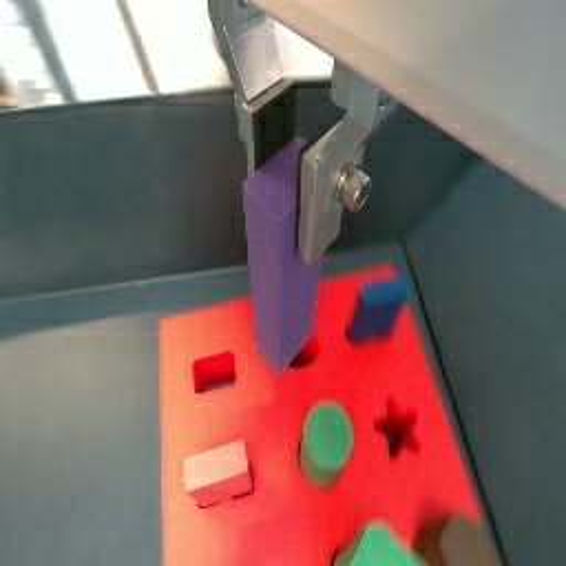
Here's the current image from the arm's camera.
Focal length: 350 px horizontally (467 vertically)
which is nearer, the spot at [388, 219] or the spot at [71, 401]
spot at [71, 401]
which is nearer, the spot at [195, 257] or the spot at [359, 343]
spot at [359, 343]
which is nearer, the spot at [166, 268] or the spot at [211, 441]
spot at [211, 441]
